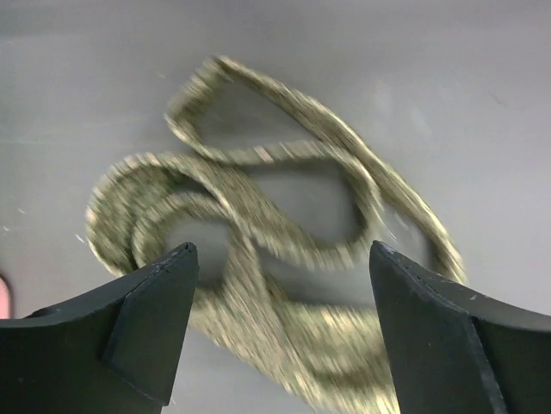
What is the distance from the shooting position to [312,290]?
9.29 inches

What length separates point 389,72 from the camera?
0.714ft

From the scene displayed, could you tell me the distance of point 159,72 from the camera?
23.9 cm

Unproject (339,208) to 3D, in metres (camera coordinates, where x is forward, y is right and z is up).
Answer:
(0.229, 0.041, 0.000)

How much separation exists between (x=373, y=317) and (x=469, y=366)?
169 millimetres

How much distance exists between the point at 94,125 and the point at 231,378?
0.705 feet

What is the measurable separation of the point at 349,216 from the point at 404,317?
12.5cm

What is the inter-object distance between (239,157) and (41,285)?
19.4 cm

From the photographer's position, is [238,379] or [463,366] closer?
[463,366]

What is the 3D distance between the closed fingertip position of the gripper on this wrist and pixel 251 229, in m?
0.05

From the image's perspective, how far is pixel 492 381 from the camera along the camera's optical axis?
63 millimetres

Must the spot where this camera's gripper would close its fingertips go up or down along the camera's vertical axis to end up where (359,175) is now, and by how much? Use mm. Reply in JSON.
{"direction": "up", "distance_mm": 39}

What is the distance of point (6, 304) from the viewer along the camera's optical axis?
0.871ft

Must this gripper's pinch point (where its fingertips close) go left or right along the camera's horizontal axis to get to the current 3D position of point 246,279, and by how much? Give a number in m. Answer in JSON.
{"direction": "left", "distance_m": 0.021}

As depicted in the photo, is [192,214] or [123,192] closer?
[123,192]

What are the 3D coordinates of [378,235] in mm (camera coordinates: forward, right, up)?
(226, 66, -18)

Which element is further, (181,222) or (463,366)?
(181,222)

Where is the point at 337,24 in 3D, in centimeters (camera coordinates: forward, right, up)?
(22.0, 3.8, 12.0)

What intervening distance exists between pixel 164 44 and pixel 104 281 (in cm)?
18.3

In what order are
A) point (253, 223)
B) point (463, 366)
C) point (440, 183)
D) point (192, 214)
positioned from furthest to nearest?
point (192, 214), point (440, 183), point (253, 223), point (463, 366)

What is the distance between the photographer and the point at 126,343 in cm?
8.5

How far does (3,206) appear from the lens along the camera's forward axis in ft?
0.88

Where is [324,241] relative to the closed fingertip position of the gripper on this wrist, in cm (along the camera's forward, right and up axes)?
(8.3, 3.0, -0.4)

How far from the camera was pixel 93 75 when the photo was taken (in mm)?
247

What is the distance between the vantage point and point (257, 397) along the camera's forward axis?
0.814 feet

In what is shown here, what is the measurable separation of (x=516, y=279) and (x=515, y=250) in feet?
0.06

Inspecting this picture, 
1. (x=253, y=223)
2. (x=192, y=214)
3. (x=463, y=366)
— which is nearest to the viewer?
(x=463, y=366)
